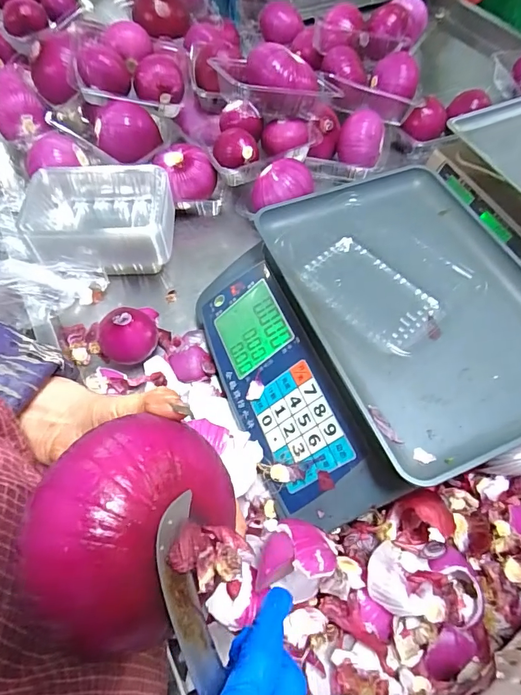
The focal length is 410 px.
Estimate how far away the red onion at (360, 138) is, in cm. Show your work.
Edges: (363, 108), (363, 168)
Real size ~ 9.7 cm
Apparent size = 168 - 108 = 60 px
Distance = focal length * real size / apparent size = 410 * 9.7 / 60 = 66.3 cm
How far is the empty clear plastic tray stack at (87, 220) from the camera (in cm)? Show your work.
Edges: (18, 219), (174, 219)
Real size ~ 22.1 cm
Apparent size = 174 - 18 = 156 px
Distance = focal length * real size / apparent size = 410 * 22.1 / 156 = 58.1 cm
